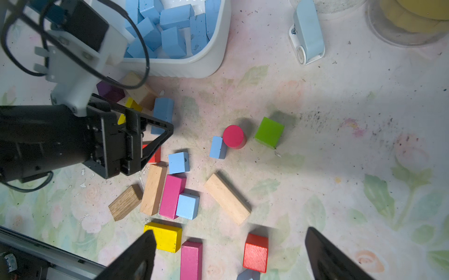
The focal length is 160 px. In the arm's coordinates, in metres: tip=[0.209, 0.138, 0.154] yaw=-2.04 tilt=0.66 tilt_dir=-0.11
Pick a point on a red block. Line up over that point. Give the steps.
Red block: pixel (256, 245)
Where the gripper would land: (253, 196)
Offset right in the image ~ 0.006 m
Offset up in the image ~ -0.051 m
Image right, in the arm's axes = (cos(yaw), sin(yaw)) = (cos(-2.04), sin(-2.04)) = (-0.452, -0.892)
Image up, in the arm's axes = (-sin(yaw), cos(yaw)) = (0.892, -0.452)
Move = offset right * image right + offset up * image up = 0.006 * (-0.452, -0.892) + (-0.051) * (0.892, -0.452) = (-0.048, 0.018) m
New position = tip + move = (0.209, 0.138) + (-0.048, 0.018) = (0.161, 0.156) m
Distance to move = sqrt((-0.048)**2 + 0.018**2) = 0.051 m
Lined up before moving (within 0.02 m)? 0.051 >= 0.02, so no
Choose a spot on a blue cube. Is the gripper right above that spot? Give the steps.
Blue cube: pixel (187, 200)
Where the gripper would land: (253, 196)
Offset right in the image ~ -0.097 m
Offset up in the image ~ -0.008 m
Image right, in the arm's axes = (cos(yaw), sin(yaw)) = (cos(-2.04), sin(-2.04)) = (-0.452, -0.892)
Image up, in the arm's axes = (-sin(yaw), cos(yaw)) = (0.892, -0.452)
Move = offset right * image right + offset up * image up = -0.097 * (-0.452, -0.892) + (-0.008) * (0.892, -0.452) = (0.037, 0.090) m
New position = tip + move = (0.209, 0.138) + (0.037, 0.090) = (0.246, 0.228) m
Distance to move = sqrt(0.037**2 + 0.090**2) = 0.097 m
Lined up (within 0.02 m)? 0.097 >= 0.02, so no
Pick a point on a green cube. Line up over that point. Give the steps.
Green cube: pixel (270, 129)
Where the gripper would land: (253, 196)
Offset right in the image ~ 0.028 m
Offset up in the image ~ 0.085 m
Image right, in the arm's axes = (cos(yaw), sin(yaw)) = (cos(-2.04), sin(-2.04)) = (-0.452, -0.892)
Image up, in the arm's axes = (-sin(yaw), cos(yaw)) = (0.892, -0.452)
Move = offset right * image right + offset up * image up = 0.028 * (-0.452, -0.892) + 0.085 * (0.892, -0.452) = (0.063, -0.063) m
New position = tip + move = (0.209, 0.138) + (0.063, -0.063) = (0.272, 0.075) m
Distance to move = sqrt(0.063**2 + (-0.063)**2) = 0.089 m
Lined up before moving (within 0.02 m)? 0.089 >= 0.02, so no
